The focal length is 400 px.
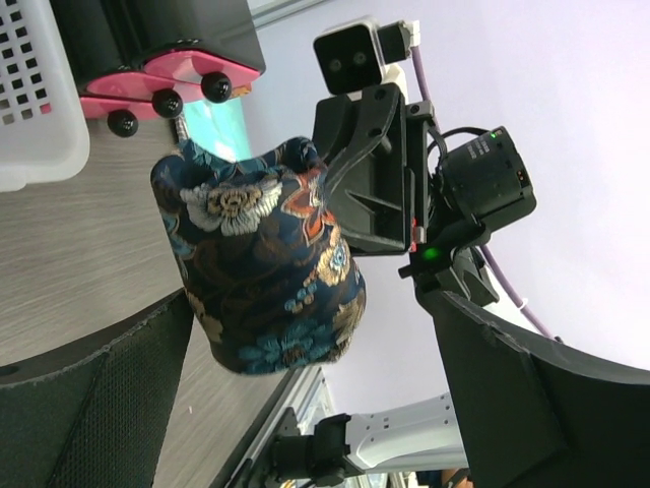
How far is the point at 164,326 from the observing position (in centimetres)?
11.8

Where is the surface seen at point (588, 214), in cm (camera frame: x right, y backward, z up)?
(50.1, -75.3, 6.1)

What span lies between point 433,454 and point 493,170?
0.443 metres

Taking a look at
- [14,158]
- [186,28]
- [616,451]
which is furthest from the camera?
[186,28]

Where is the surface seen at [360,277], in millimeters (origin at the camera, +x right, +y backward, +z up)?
(13, -148, -11)

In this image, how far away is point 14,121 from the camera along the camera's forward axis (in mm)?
270

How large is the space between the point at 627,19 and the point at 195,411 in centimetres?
92.0

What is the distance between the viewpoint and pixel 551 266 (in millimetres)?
788

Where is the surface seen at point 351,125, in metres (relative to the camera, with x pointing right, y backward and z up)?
(0.016, -0.243, 0.073)

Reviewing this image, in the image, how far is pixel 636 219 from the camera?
0.734 m

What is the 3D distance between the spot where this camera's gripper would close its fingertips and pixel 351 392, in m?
0.866

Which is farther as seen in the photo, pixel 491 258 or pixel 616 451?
pixel 491 258

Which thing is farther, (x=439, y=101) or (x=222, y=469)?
(x=439, y=101)

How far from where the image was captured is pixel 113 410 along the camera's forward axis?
89 mm

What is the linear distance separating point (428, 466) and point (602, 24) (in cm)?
78.8

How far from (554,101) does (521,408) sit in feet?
2.647

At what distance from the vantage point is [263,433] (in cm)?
61.2

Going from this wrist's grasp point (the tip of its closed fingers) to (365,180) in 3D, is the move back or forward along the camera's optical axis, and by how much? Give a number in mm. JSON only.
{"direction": "forward", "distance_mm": 75}

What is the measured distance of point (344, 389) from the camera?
95.1cm

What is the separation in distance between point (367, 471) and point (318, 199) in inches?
22.26

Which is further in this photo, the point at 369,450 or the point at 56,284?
the point at 369,450

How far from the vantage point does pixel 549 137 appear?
744 mm

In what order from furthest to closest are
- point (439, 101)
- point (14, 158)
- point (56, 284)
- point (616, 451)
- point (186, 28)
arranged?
point (439, 101)
point (56, 284)
point (186, 28)
point (14, 158)
point (616, 451)

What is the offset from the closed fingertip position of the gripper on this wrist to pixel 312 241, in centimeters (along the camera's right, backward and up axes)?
(-0.1, 2.6, 2.0)

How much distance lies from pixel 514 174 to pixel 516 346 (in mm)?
226

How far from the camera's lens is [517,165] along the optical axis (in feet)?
0.922

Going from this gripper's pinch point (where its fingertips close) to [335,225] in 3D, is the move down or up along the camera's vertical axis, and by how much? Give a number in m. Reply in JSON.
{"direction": "up", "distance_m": 0.025}
